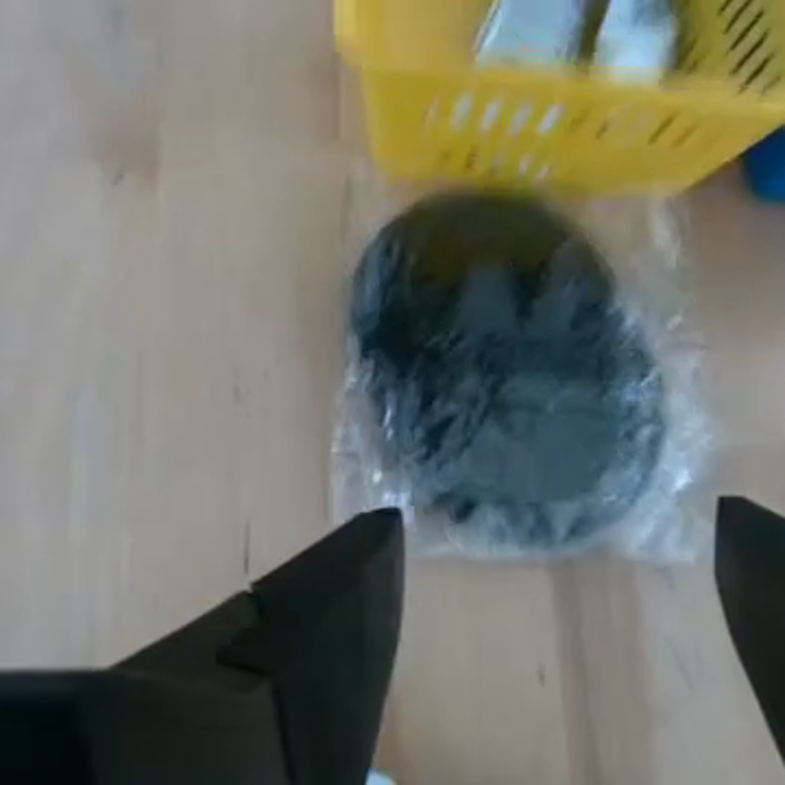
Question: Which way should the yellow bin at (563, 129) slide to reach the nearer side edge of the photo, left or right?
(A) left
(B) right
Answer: (B)

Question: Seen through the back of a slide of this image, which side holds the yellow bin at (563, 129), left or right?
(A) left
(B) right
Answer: (A)

